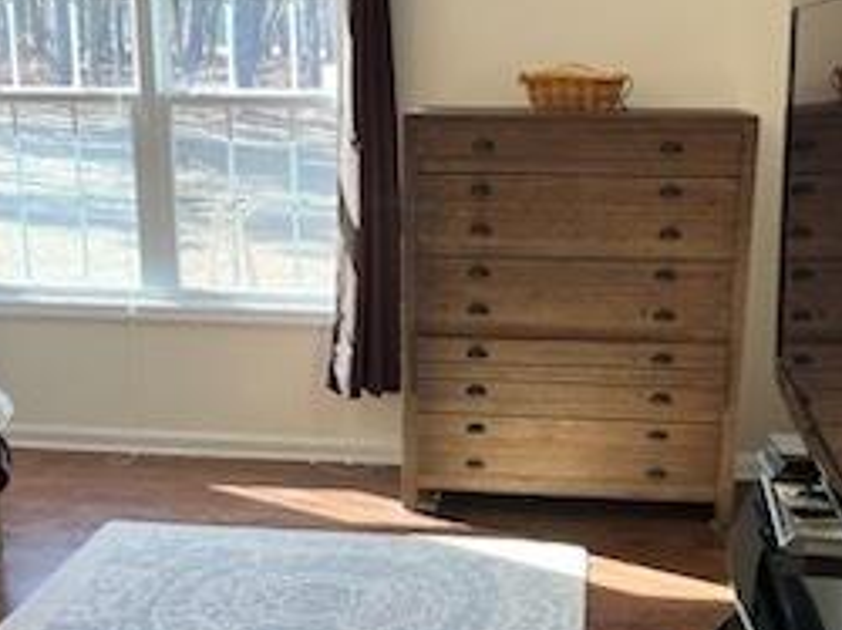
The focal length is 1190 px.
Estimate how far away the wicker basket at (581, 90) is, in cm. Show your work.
Endpoints: (520, 85), (631, 85)
Real size ≈ 33.9 cm
Apparent size = 631 - 520 = 111 px
Depth = focal length · real size / apparent size = 1190 · 33.9 / 111 = 363.4 cm
